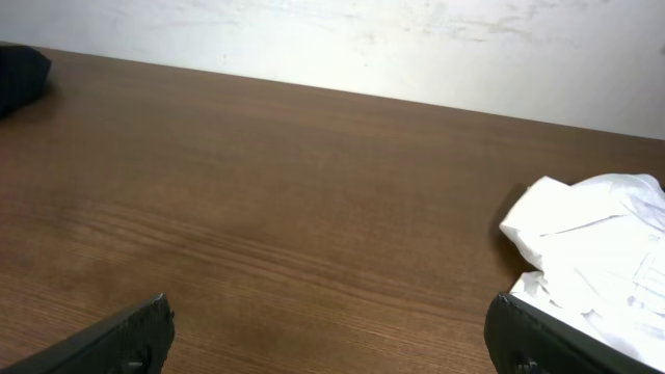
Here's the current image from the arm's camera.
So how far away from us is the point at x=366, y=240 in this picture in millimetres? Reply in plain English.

That's 333 mm.

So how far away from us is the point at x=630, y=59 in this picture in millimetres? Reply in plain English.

That's 510 mm.

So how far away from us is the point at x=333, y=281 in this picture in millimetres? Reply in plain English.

That's 292 mm.

